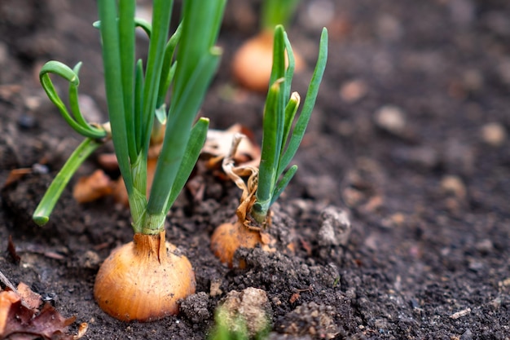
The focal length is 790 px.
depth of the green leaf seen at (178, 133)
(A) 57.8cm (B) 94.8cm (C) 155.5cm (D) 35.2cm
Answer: (D)
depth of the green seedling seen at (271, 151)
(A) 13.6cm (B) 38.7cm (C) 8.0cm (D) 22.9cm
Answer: (B)
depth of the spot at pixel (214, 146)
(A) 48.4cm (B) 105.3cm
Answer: (A)
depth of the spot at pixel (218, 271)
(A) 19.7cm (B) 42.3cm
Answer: (B)
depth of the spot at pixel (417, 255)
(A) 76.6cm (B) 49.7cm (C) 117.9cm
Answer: (B)
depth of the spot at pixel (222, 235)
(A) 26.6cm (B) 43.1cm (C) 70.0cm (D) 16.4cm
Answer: (B)
